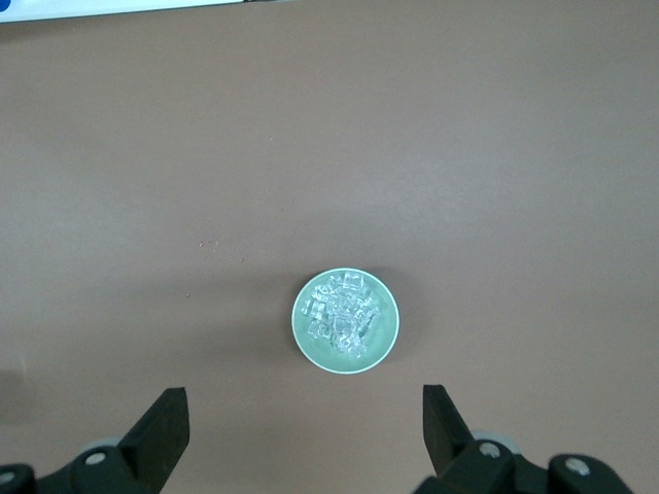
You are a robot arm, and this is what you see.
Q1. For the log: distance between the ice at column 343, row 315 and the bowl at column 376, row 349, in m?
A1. 0.061 metres

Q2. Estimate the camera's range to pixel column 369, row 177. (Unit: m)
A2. 0.541 metres

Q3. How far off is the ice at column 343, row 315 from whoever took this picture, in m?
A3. 0.524 metres

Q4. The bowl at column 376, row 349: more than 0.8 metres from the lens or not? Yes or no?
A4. no

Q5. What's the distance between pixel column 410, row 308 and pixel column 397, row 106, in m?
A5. 0.274 metres

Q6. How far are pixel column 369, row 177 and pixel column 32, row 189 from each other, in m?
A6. 0.486 metres

